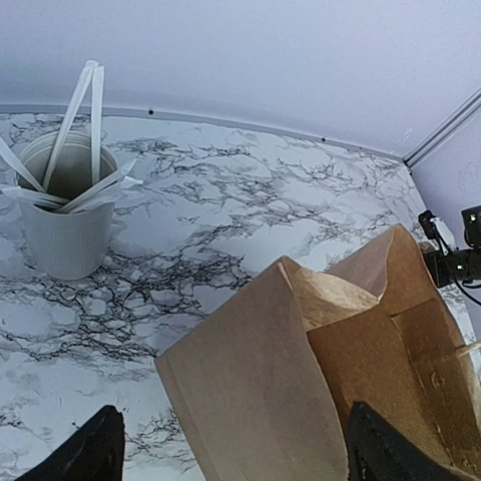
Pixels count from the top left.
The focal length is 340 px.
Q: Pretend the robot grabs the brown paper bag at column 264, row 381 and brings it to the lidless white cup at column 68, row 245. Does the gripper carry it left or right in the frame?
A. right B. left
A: B. left
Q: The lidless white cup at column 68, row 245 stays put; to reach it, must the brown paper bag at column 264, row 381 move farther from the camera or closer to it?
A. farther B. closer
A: A. farther
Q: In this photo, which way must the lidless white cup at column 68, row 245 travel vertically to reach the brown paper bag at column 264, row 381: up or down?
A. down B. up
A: A. down
